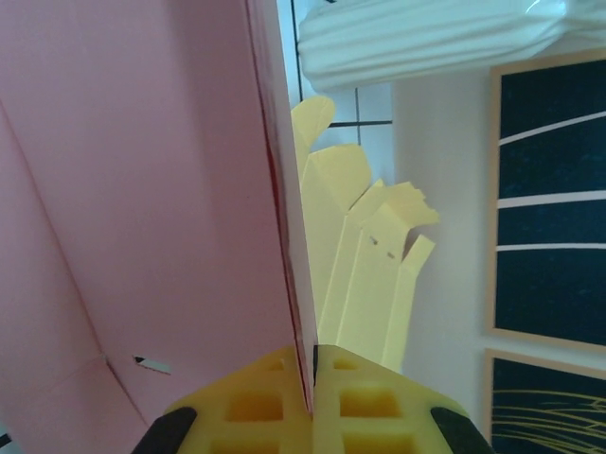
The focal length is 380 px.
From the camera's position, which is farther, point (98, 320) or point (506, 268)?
point (506, 268)

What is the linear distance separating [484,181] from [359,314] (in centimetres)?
22.4

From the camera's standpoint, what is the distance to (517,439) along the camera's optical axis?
50.1cm

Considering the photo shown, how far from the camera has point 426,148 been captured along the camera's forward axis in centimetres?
46.4

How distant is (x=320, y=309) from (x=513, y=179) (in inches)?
11.18

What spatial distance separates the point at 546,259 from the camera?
42.9 centimetres

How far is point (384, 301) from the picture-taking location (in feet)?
1.37

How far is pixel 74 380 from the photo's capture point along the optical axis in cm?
15.8

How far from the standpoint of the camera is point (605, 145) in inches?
14.85

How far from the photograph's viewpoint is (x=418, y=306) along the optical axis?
52.2cm

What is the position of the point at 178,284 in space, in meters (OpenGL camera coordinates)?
(-0.045, -0.019, -0.134)

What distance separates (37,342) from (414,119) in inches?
17.26

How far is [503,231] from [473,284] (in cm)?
7.8

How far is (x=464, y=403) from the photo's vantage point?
0.53 meters

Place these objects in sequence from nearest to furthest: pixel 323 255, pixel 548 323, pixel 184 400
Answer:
pixel 184 400, pixel 323 255, pixel 548 323

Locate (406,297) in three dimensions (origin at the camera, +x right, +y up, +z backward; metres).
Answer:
(0.125, -0.080, -0.449)

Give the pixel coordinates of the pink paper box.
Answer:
[141, 189]

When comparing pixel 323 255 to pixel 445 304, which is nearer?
pixel 323 255
